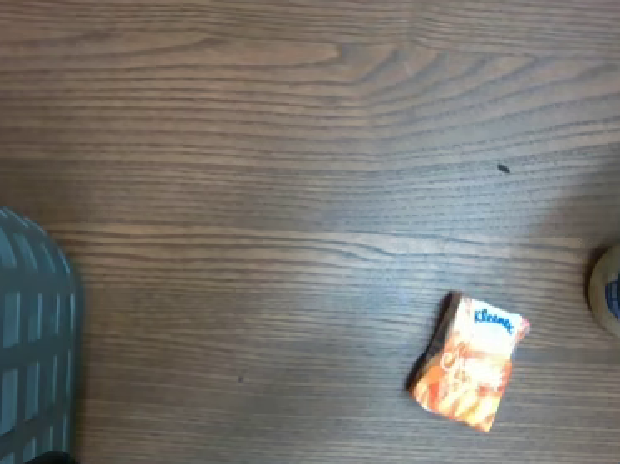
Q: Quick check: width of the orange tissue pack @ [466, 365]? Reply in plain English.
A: Width-wise, the orange tissue pack @ [466, 365] comes in at 5.1 cm.
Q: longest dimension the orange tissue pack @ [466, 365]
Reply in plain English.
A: The length of the orange tissue pack @ [466, 365] is about 7.2 cm.
